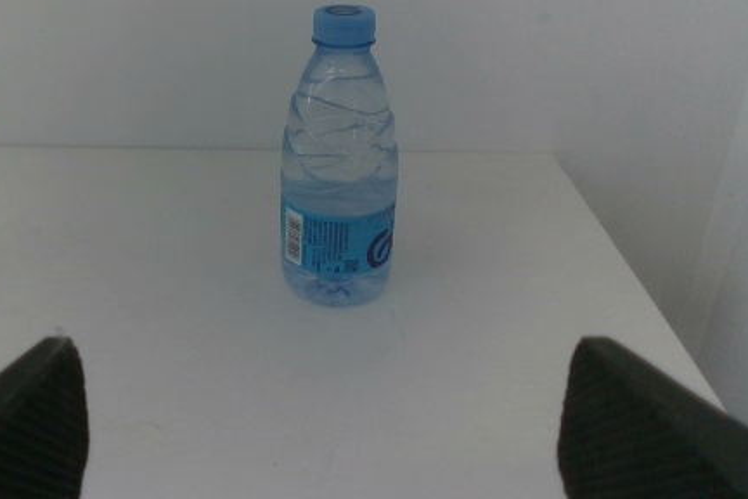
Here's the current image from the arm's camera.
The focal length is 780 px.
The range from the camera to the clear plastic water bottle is 40.7 cm.
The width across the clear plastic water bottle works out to 6.2 cm.
